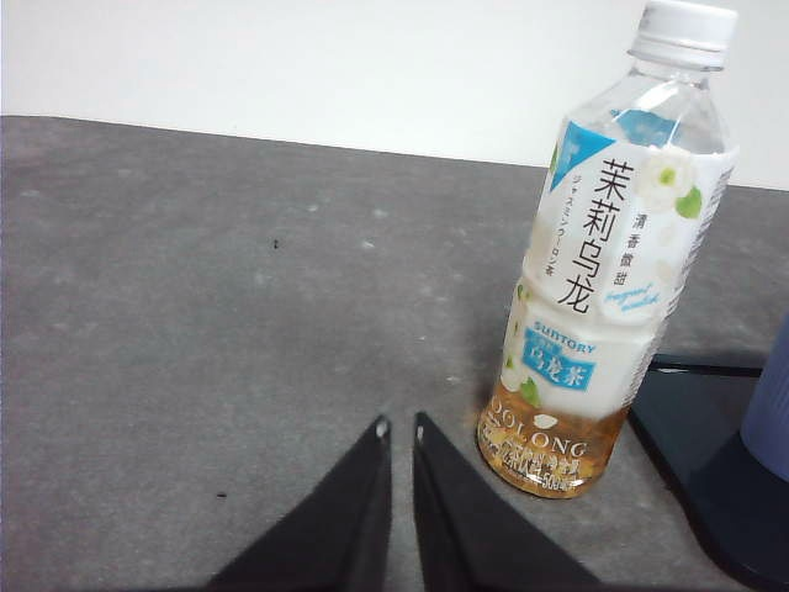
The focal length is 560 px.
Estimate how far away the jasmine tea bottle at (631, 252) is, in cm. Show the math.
True size ≈ 5.8 cm
Endpoints: (536, 214), (687, 275)
Size in pixels = √((687 - 536)² + (275 - 214)²) = 163 px
Depth = focal length · true size / size in pixels = 560 · 5.8 / 163 = 19.9 cm
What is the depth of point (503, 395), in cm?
25.7
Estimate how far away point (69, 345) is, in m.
0.321
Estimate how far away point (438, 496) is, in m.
0.087
